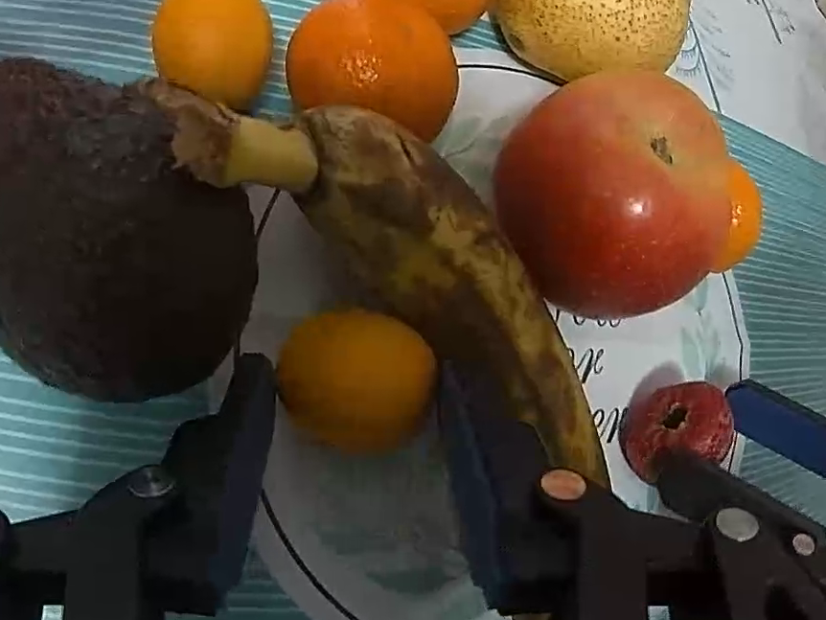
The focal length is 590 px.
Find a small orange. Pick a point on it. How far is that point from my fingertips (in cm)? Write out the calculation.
Where the fingertips would meet: at (346, 378), depth ≈ 13.1 cm
Small orange: at (363, 48), depth ≈ 13.4 cm
Forward = object depth - fingertip depth = 13.4 - 13.1 = 0.3 cm
Right of the fingertips ≈ 0.4 cm
Down from the fingertips ≈ -7.6 cm
Distance = sqrt(forward^2 + right^2 + down^2) = sqrt(0.3^2 + 0.4^2 + (-7.6)^2) = 7.6 cm
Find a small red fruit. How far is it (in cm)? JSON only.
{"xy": [683, 415], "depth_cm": 14.8}
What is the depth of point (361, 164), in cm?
11.0
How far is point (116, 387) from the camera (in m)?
0.09
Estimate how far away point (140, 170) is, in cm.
8.4
